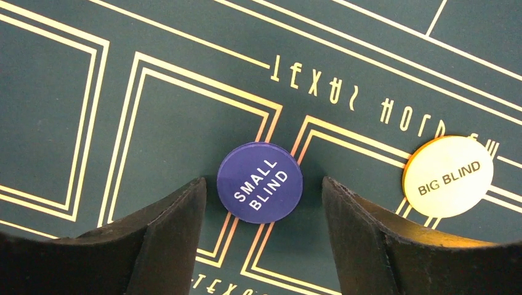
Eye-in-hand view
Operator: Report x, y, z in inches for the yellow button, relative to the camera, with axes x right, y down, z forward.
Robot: (3.9, 0.4, 5.7)
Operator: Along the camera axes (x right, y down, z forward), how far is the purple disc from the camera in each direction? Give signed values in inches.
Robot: (-0.1, 0.5, 5.8)
